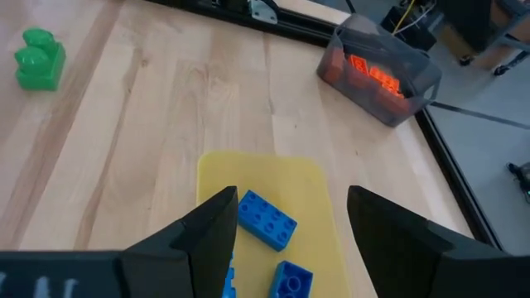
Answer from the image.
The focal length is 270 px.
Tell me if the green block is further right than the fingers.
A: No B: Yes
A

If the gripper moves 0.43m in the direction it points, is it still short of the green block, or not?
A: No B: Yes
A

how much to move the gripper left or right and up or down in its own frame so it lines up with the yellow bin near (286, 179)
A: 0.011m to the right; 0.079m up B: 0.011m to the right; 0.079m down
B

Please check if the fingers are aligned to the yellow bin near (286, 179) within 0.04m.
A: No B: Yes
A

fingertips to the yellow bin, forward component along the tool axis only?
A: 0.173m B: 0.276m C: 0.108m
A

